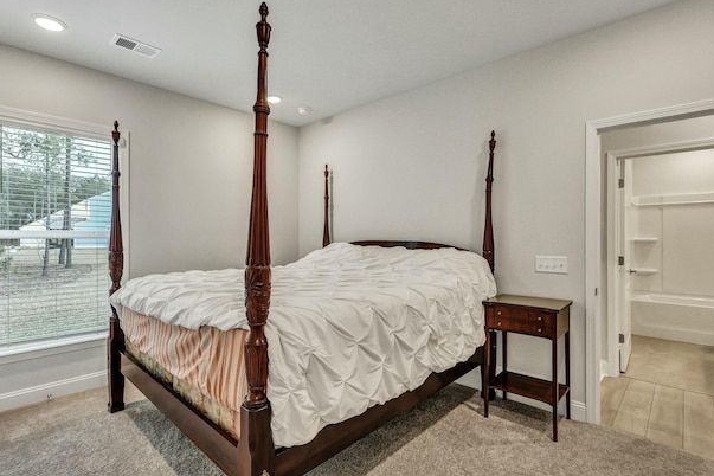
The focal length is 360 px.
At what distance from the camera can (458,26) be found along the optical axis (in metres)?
2.44

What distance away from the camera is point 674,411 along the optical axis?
258 cm

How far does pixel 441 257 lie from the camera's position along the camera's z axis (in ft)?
9.15

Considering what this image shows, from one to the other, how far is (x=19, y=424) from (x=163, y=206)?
187 centimetres

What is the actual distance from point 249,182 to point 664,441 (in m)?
3.98

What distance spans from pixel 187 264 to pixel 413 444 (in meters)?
2.62

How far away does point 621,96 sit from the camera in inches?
93.3

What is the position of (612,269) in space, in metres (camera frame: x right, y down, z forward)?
(2.23, 0.27, 3.19)

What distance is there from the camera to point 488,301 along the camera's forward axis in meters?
2.55

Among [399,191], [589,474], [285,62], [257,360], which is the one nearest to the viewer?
[257,360]

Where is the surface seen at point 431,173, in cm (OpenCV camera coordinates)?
(68, -59, 331)

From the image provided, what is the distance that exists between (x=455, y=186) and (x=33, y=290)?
3.49m

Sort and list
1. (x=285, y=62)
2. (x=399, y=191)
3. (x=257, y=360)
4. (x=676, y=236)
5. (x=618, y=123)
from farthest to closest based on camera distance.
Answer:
1. (x=676, y=236)
2. (x=399, y=191)
3. (x=285, y=62)
4. (x=618, y=123)
5. (x=257, y=360)

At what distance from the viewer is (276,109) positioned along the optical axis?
396cm

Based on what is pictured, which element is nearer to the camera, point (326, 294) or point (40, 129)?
point (326, 294)

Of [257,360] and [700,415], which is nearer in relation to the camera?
[257,360]

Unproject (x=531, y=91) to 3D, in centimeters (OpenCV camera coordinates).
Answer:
(131, -110, 274)

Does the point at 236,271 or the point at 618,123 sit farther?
the point at 236,271

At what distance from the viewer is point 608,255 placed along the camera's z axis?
3.20 metres

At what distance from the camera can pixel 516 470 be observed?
191 centimetres

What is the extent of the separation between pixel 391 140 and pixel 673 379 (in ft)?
10.7

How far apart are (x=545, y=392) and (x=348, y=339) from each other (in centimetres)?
153

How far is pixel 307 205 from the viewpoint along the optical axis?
4.51 m
